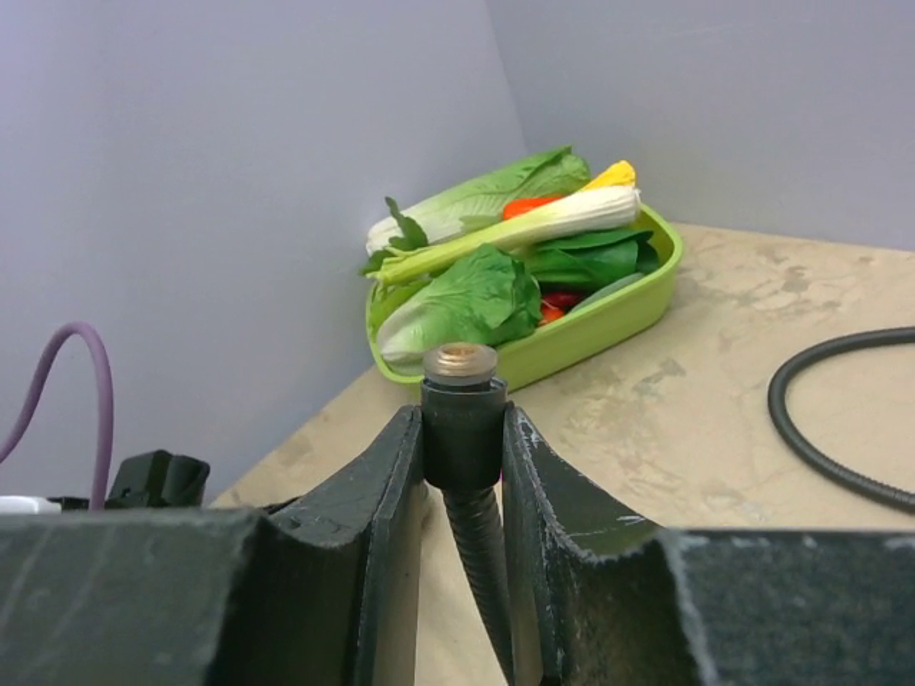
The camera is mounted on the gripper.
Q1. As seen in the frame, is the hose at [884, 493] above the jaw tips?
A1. no

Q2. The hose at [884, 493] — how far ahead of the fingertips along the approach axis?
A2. approx. 3.6 in

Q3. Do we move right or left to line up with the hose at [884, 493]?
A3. right

